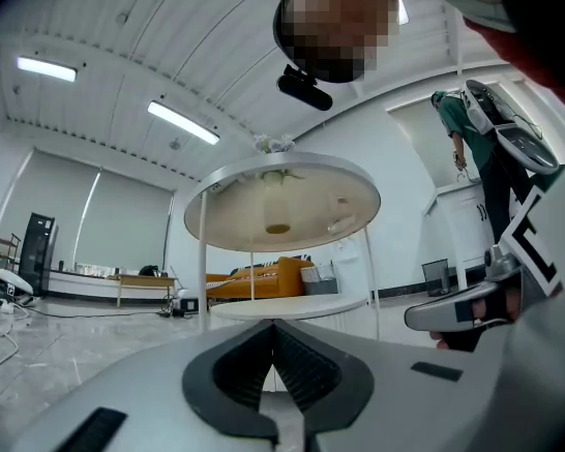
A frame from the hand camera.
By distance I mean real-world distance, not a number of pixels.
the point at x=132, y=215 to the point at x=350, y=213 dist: 12ft.
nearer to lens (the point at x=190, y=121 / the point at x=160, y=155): The point at x=190, y=121.
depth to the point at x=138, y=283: 5ft.
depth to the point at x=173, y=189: 10ft.
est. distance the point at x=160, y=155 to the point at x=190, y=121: 5ft.
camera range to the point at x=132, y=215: 8ft.
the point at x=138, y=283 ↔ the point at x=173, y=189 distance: 8ft.
